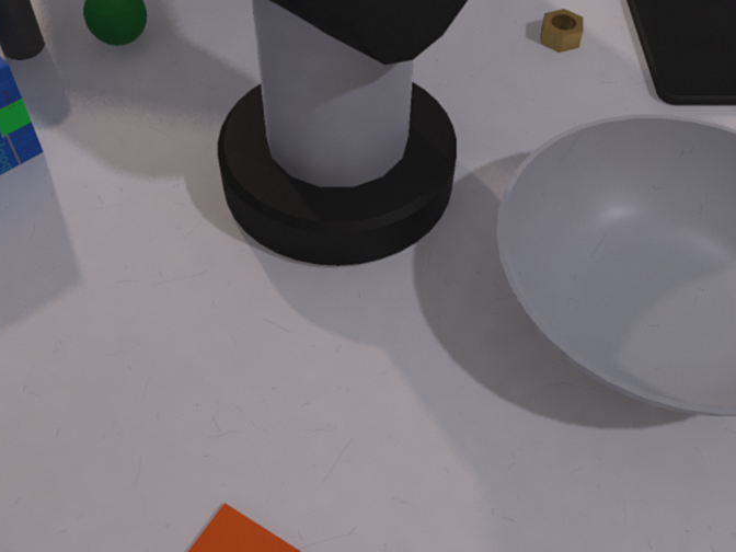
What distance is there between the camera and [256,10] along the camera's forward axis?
385 millimetres

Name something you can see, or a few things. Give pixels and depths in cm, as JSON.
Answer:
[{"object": "bowl", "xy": [682, 264], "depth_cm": 46.0}, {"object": "nut", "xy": [562, 30], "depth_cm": 56.3}]

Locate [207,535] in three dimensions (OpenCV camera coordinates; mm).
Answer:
(-69, 111, 369)

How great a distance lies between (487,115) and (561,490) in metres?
0.24

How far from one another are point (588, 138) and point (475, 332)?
121mm

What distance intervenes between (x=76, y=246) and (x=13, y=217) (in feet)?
0.14

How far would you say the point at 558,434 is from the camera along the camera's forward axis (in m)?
0.40

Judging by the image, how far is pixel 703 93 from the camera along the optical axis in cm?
53.6

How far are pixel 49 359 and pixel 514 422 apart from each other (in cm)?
22.8

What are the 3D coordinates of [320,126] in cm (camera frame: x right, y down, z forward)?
(-2.3, -7.2, 41.4)

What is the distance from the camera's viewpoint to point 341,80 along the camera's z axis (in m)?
0.39

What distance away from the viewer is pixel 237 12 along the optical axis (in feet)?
1.94

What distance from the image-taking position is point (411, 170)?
45.6 centimetres

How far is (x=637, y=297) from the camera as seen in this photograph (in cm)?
44.7

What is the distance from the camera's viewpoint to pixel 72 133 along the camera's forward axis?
0.52m
